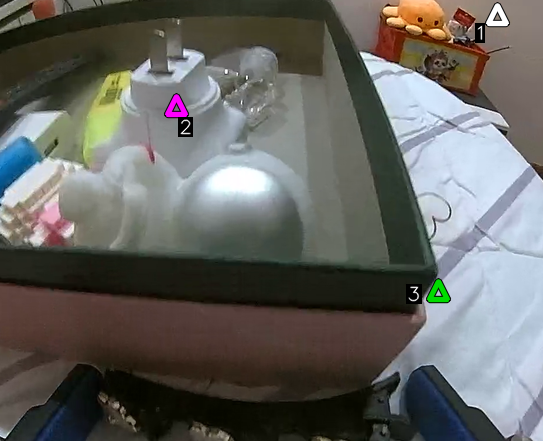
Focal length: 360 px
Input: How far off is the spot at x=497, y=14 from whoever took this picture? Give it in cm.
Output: approximately 93.4 centimetres
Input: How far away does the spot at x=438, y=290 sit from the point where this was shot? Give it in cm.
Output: approximately 12.3 centimetres
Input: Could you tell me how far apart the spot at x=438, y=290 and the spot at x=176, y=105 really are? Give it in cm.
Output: approximately 11.3 centimetres
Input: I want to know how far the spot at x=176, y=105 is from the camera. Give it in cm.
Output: approximately 11.2 centimetres
